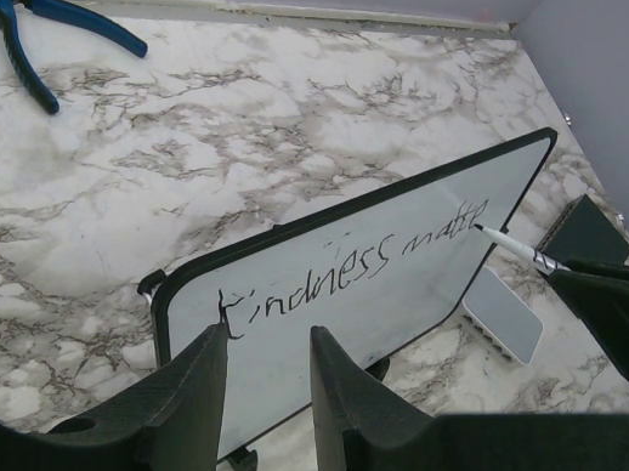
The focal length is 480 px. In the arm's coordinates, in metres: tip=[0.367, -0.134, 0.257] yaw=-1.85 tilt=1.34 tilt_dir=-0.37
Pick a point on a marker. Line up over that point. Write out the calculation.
Marker: pixel (543, 264)
Going straight down, the gripper lands at: (153, 432)
Offset right in the image ≈ 0.218 m
Offset up in the image ≈ 0.099 m
Image right, in the arm's axes = (cos(yaw), sin(yaw)) = (cos(-1.85), sin(-1.85)) = (-0.276, -0.961)
Image up, in the arm's axes = (-sin(yaw), cos(yaw)) = (0.961, -0.276)
Move = offset right · image right + offset up · image up = 0.218 · (-0.276, -0.961) + 0.099 · (0.961, -0.276) = (0.035, -0.237) m
New position = tip + move = (0.367, -0.134) + (0.035, -0.237) = (0.402, -0.371) m
Distance to move = √(0.035² + (-0.237)²) = 0.240 m
Lined up before moving (within 0.02 m)? 0.240 ≥ 0.02, so no
